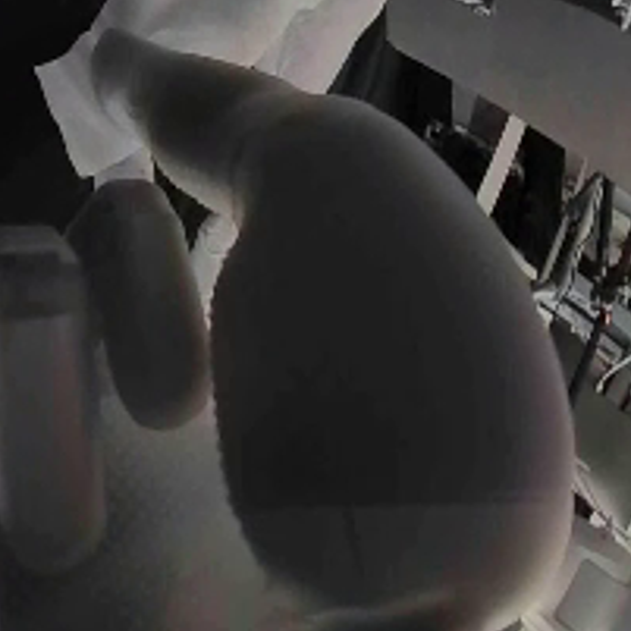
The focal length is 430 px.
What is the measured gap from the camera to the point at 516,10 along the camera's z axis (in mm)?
494

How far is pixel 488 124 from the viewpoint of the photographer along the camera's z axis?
2387 mm

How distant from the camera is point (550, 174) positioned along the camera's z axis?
1.926 meters

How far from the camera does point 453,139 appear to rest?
273.3 centimetres

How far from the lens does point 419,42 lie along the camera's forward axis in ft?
2.278

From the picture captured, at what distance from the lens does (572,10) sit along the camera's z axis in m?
0.434

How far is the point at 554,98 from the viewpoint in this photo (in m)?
0.599
